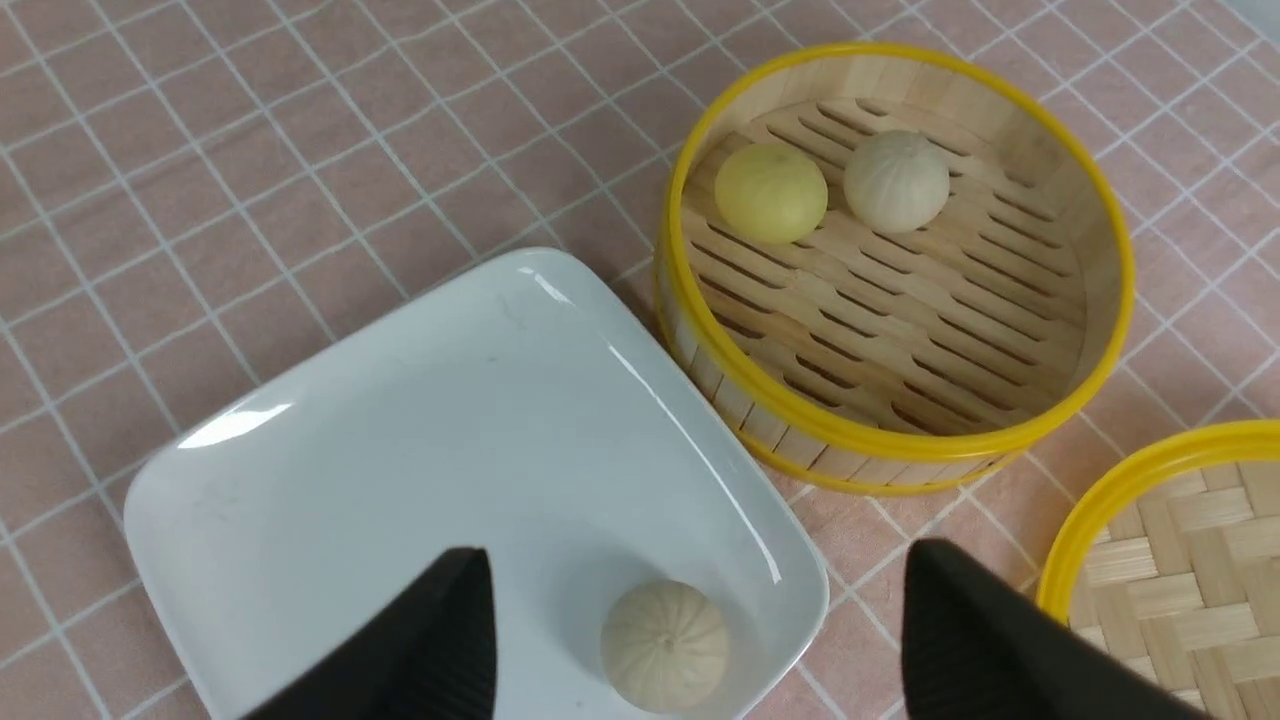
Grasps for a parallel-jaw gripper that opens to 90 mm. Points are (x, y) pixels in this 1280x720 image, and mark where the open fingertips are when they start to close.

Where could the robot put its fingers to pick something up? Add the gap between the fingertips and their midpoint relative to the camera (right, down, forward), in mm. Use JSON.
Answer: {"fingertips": [[825, 167], [956, 223]], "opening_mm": 74, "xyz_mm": [121, -96, 478]}

